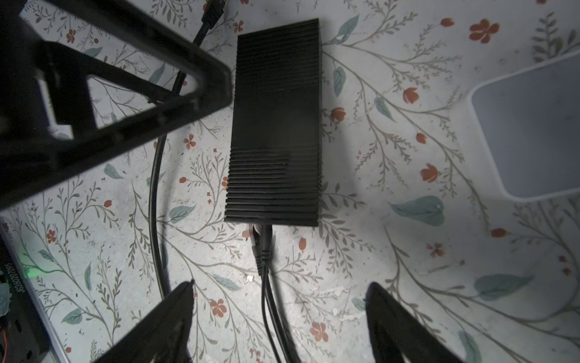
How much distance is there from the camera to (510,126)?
11.7 centimetres

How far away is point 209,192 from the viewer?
19.3cm

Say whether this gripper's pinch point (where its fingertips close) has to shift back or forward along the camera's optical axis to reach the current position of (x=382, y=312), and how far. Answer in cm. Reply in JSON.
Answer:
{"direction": "back", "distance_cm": 2.2}

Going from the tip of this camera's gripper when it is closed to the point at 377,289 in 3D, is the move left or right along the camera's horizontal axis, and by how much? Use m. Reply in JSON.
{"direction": "right", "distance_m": 0.040}

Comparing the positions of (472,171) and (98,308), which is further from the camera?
(98,308)

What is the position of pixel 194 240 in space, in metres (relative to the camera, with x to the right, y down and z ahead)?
(-0.080, 0.056, 0.193)

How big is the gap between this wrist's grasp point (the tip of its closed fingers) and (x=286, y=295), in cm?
8.2

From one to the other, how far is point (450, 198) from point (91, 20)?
0.201m

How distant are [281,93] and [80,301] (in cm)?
30.1

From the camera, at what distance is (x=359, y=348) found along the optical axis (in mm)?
149

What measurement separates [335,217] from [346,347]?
8.9 centimetres

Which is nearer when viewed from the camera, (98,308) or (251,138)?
(251,138)

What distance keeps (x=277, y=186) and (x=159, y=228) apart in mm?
142

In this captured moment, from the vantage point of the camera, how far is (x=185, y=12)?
0.715 feet

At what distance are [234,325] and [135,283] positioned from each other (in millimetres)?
115

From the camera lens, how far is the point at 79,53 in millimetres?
131

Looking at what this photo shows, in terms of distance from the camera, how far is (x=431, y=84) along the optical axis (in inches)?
5.89

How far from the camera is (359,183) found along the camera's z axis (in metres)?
0.158

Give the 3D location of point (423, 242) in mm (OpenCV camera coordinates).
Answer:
(101, 43, 143)

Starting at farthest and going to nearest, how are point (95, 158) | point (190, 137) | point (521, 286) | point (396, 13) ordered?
point (190, 137)
point (396, 13)
point (521, 286)
point (95, 158)

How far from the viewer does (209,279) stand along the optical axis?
0.610ft

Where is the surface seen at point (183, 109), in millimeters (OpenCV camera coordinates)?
(-37, -24, 79)

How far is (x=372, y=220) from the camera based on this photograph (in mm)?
153

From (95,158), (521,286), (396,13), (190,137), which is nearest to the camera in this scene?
(95,158)

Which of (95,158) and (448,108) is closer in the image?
(95,158)

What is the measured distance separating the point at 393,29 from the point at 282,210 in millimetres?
158

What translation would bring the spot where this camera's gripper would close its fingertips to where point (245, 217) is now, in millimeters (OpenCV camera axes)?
(-23, -24, 49)
